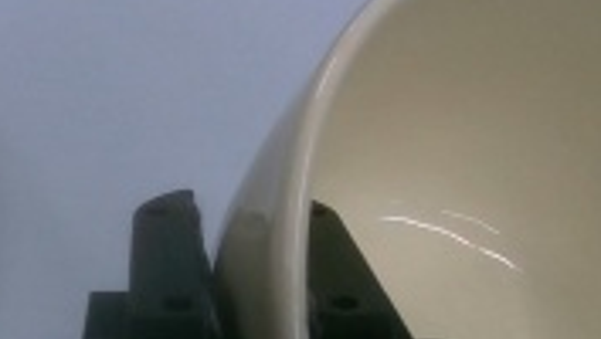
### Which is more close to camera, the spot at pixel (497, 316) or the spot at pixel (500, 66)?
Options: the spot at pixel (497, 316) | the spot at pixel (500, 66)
the spot at pixel (500, 66)

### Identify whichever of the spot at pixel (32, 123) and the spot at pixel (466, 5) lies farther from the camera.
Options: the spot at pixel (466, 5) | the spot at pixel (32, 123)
the spot at pixel (32, 123)

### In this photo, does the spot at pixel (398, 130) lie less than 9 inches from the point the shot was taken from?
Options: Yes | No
Yes

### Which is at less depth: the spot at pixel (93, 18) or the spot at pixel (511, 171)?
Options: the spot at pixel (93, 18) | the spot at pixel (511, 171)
the spot at pixel (511, 171)

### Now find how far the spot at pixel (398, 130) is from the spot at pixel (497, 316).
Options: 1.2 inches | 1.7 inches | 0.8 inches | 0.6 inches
1.7 inches

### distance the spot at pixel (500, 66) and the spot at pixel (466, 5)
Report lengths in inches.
0.7 inches

